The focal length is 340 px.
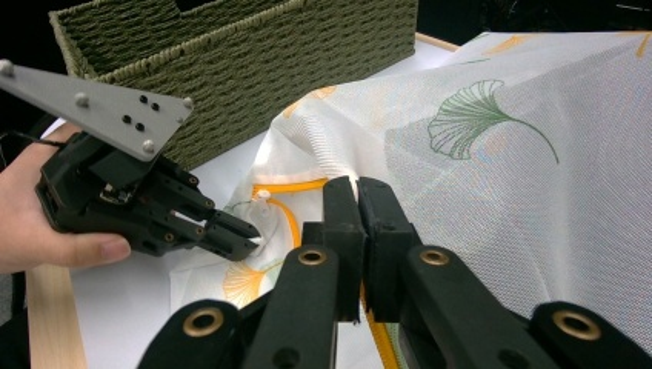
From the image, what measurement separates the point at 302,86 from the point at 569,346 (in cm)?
35.8

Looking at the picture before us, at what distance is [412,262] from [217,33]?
28.7 centimetres

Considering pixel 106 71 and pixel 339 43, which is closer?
pixel 339 43

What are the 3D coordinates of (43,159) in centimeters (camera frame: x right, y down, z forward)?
(-17.5, -1.5, 20.6)

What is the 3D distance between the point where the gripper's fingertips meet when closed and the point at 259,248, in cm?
16.8

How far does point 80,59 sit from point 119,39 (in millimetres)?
91

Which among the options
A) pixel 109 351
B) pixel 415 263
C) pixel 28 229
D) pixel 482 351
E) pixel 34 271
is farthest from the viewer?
pixel 34 271

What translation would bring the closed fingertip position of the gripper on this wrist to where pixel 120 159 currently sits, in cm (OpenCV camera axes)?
(-11.6, -2.0, 6.2)

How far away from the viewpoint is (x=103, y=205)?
19.3 cm

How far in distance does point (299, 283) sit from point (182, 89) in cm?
28.4

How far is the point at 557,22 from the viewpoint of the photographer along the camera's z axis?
1.444 metres

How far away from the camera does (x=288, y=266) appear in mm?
68

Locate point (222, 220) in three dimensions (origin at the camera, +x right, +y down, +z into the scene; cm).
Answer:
(-7.6, 2.7, 24.5)

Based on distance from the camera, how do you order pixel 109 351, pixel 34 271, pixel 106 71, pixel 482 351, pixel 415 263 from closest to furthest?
1. pixel 482 351
2. pixel 415 263
3. pixel 109 351
4. pixel 34 271
5. pixel 106 71

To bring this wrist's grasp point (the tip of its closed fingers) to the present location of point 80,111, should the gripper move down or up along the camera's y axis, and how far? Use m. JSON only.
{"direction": "up", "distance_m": 0.041}

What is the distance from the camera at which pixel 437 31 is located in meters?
1.473

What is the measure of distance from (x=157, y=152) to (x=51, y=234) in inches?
3.40

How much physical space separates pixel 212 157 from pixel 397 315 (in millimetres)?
317

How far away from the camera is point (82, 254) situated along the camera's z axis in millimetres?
192

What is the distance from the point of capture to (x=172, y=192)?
237 millimetres

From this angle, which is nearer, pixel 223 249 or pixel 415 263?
pixel 415 263

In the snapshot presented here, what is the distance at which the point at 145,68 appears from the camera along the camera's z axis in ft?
0.881

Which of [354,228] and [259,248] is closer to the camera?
[354,228]

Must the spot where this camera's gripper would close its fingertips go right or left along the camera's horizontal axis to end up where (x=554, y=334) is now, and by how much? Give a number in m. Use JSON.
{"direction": "right", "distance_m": 0.028}

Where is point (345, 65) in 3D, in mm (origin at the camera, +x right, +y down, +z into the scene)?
(24, -140, 395)

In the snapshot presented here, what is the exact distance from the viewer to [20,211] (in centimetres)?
19.6

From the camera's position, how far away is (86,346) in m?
0.237
